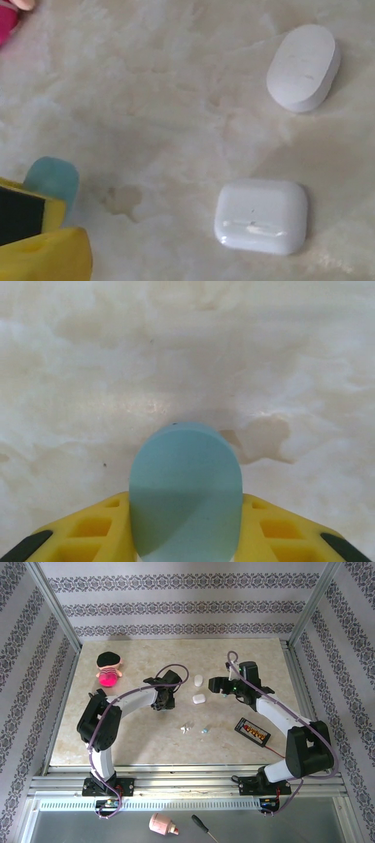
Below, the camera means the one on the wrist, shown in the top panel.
(1) Relative to the hand, does the oval case located at <304, 68> fall on the left or right?
Solution: Right.
(2) Straight-line distance, gripper fingertips to the rounded-square case located at <260, 217>?
Solution: 5.5 inches.
(3) tcp to the oval case located at <304, 68> along the approach axis, how far
Solution: 6.4 inches.
